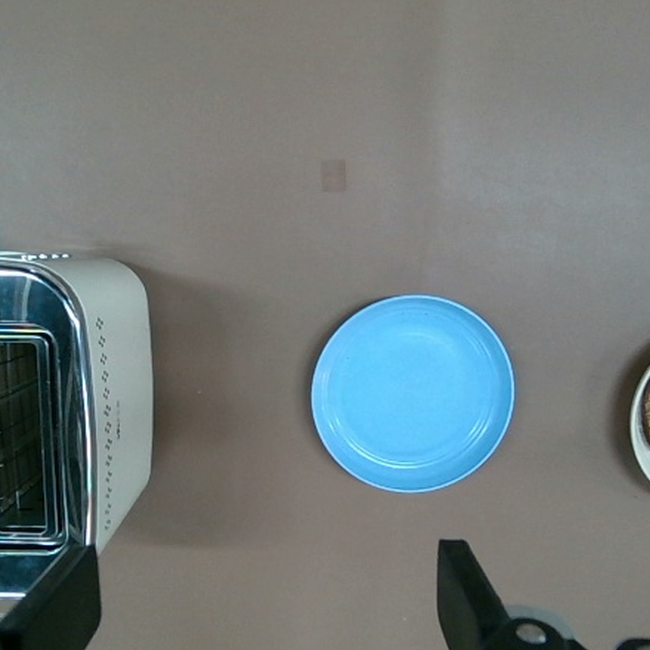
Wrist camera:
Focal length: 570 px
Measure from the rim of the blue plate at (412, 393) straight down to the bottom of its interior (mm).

14

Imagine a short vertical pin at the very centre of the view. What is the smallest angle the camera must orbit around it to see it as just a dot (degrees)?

8

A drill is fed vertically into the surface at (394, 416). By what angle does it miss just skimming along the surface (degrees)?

89

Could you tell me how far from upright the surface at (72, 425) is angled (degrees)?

83

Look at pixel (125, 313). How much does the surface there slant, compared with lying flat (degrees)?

90

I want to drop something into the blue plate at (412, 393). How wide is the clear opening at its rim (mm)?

185

